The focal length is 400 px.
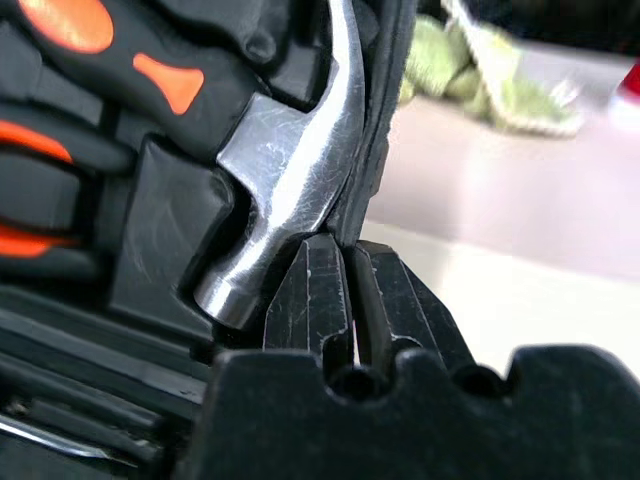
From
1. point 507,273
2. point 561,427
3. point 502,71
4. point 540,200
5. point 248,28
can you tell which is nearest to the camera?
point 561,427

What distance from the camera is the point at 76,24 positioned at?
0.108m

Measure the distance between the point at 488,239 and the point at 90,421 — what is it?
205mm

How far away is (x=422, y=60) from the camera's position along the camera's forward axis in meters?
0.315

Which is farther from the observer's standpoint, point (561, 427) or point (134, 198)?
point (134, 198)

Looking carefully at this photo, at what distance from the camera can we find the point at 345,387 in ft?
0.206

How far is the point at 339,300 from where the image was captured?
0.251ft

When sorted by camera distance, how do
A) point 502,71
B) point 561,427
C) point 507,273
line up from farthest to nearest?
point 502,71 > point 507,273 > point 561,427

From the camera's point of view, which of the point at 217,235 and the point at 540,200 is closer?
the point at 217,235

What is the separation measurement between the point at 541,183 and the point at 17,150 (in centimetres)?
28.6

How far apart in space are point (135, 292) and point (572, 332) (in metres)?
0.190

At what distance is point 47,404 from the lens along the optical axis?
125 mm

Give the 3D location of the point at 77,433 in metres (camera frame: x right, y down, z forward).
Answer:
(-0.072, 0.061, 0.121)

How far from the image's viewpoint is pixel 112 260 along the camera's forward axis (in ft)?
0.404

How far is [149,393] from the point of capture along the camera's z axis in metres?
0.122

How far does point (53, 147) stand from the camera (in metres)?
0.119

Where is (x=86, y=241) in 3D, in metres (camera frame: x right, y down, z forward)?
(-0.074, 0.002, 0.130)

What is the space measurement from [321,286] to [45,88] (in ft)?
0.344

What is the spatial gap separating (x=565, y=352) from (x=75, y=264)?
0.418ft

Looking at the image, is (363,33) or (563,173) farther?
(563,173)

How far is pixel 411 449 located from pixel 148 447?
9.7cm

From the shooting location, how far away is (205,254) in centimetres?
11.5

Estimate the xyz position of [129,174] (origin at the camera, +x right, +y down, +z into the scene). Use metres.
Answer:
(-0.055, -0.018, 0.120)
